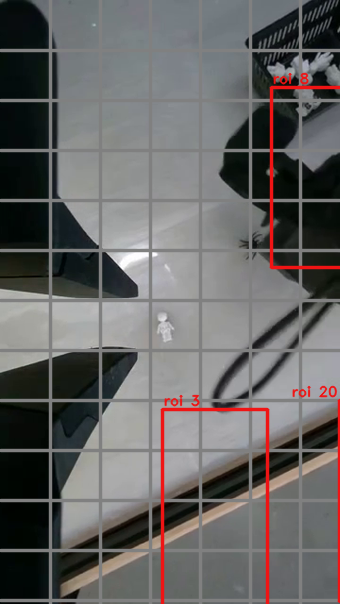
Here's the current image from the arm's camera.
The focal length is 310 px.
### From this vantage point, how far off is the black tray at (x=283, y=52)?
around 0.377 meters

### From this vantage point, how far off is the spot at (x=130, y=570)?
around 1.125 meters

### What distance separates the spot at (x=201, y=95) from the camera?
around 0.389 meters

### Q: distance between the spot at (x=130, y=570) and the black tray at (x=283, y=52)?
around 1.531 meters

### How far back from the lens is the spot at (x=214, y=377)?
around 0.364 meters

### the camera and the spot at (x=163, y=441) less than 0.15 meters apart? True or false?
false

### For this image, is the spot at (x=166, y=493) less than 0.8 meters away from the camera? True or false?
true

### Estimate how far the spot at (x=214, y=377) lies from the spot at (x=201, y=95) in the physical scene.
around 0.353 meters

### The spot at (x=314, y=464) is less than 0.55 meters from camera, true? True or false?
true

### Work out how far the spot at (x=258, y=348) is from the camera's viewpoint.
around 0.366 meters

